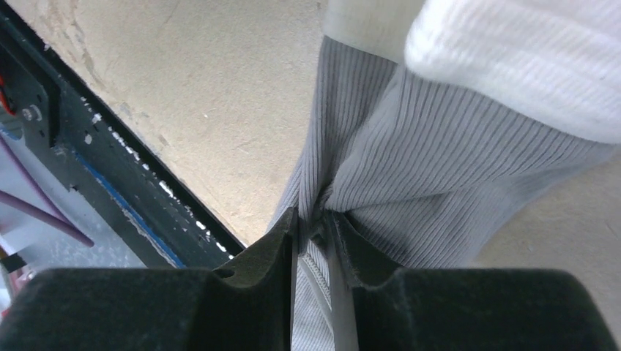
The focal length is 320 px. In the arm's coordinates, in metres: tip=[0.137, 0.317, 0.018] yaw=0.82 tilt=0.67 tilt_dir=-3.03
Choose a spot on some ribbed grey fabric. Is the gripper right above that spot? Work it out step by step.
Ribbed grey fabric: at (425, 160)
Where the gripper would land: (313, 213)
Offset right in the image ~ 0.047 m
Offset up in the image ~ 0.039 m
Image right, in the arm's axes = (cos(yaw), sin(yaw)) = (cos(0.82), sin(0.82)) = (0.682, 0.731)
Image up, in the arm's axes = (-sin(yaw), cos(yaw)) = (-0.731, 0.682)
Move = offset right * image right + offset up * image up = 0.047 * (0.682, 0.731) + 0.039 * (-0.731, 0.682) = (0.004, 0.061) m
Goal = tip + move = (0.137, 0.317) + (0.004, 0.061) = (0.141, 0.378) m
Distance to move = sqrt(0.004**2 + 0.061**2) = 0.061 m
Lined up (within 0.02 m)? 0.061 >= 0.02, so no
